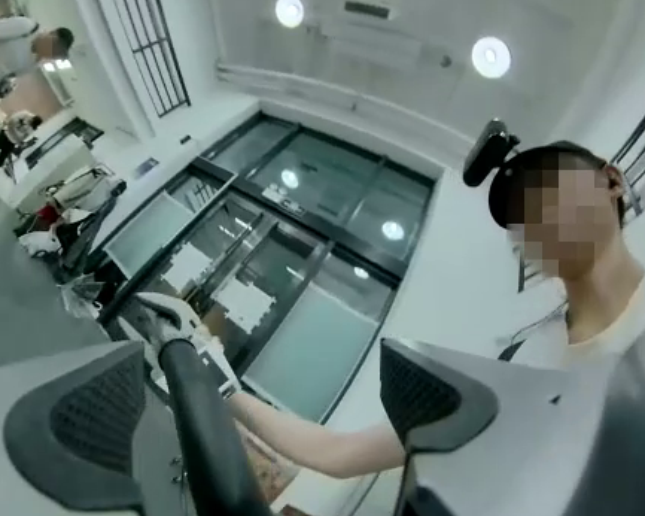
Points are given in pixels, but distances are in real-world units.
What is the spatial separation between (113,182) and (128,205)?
0.456 metres

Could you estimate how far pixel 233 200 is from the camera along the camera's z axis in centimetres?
299.9

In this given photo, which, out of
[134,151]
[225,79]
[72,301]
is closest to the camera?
[72,301]

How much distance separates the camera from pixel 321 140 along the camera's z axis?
401.2cm

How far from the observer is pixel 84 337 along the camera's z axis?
1421mm

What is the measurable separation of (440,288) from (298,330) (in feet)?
5.317

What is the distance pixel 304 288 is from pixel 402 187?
8.154 ft

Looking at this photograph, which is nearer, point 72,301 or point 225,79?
point 72,301

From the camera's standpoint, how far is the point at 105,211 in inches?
81.24

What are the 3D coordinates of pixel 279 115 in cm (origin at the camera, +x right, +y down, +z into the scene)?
(-77.5, -289.8, 400.8)

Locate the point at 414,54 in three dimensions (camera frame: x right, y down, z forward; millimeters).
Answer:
(1656, -3121, 2777)

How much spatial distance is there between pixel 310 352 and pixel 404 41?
4.609m

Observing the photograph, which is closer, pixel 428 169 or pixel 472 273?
pixel 472 273

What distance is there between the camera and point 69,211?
1.719 m

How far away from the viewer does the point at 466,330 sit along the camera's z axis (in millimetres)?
2307

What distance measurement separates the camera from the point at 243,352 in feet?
7.223

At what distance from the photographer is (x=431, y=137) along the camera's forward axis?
130.97 inches

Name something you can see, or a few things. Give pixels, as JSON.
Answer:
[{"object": "hose", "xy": [213, 452]}]
